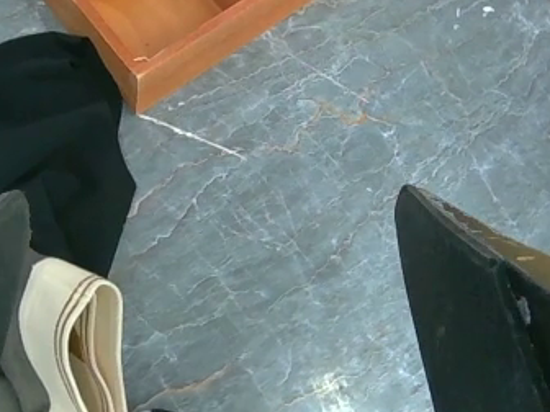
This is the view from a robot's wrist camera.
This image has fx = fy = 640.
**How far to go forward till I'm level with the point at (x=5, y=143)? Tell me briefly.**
4.7 in ahead.

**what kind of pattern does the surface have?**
marble-like veins

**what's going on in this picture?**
a gripper's dark jaws are over a grey veined surface, with a black cloth, a folded cream fabric and part of an orange-brown wooden tray or box on it.

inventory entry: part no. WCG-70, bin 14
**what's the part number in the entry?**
WCG-70

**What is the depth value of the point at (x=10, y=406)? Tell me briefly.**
Maybe 11.1 in.

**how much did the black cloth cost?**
the photo doesn't show a price, so i can't tell.

